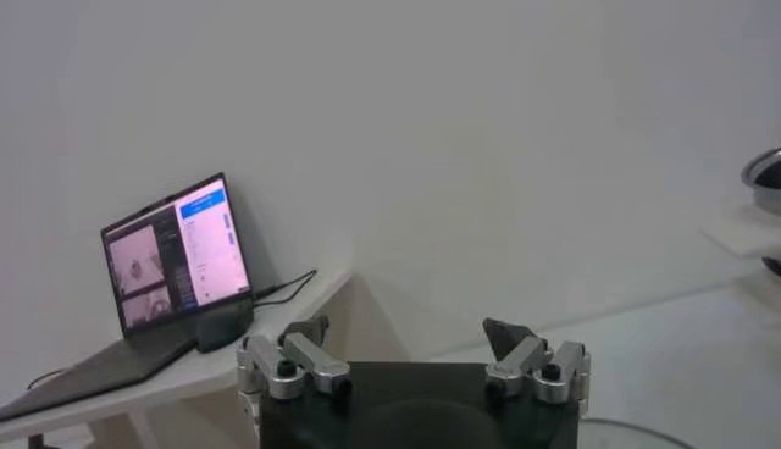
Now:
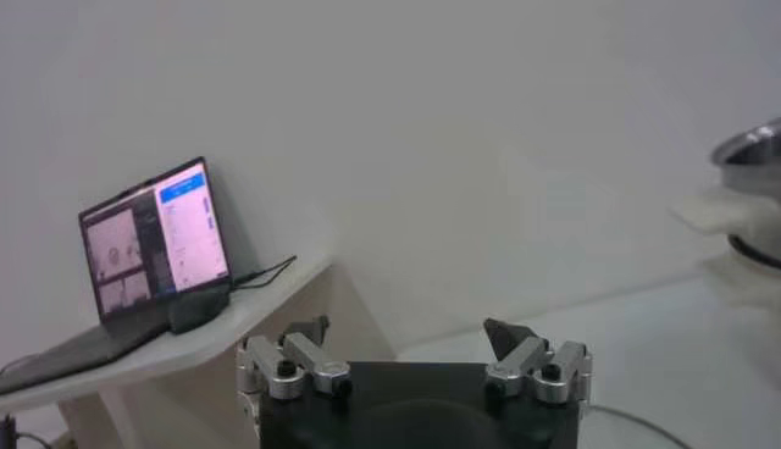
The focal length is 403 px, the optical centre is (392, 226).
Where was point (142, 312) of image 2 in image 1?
[164, 328]
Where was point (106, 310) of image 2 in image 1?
[129, 325]
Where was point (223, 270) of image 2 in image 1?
[244, 285]
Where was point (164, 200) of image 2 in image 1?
[184, 216]
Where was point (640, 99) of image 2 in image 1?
[660, 111]
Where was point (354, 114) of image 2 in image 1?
[372, 129]
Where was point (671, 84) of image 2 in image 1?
[693, 95]
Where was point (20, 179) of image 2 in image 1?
[45, 197]
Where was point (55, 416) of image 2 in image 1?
[84, 432]
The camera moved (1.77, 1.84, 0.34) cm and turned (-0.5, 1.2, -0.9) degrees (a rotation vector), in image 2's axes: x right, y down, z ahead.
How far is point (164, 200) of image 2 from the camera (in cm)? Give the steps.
In image 1: (184, 216)
Lens distortion: small
With the camera's turn undone = (184, 216) rotated by (0.5, -1.2, 0.9) degrees = (173, 209)
Shift in x = 173 - 164 = 9 px, too small to triangulate
Estimated depth: about 77.6 cm
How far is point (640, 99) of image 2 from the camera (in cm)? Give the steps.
In image 1: (660, 111)
Lens distortion: small
With the camera's turn undone = (660, 111) rotated by (0.5, -1.2, 0.9) degrees = (650, 113)
Shift in y = 113 - 99 = 14 px
Pixels from centre = 113 - 226 = -113 px
Depth = (focal length * move down - pixels from centre * move ahead) / shift = (403 * 1.84 - (-113) * 0.34) / 14 = (741.52 - (-38.42)) / 14 = 779.94 / 14 = 55.7 cm
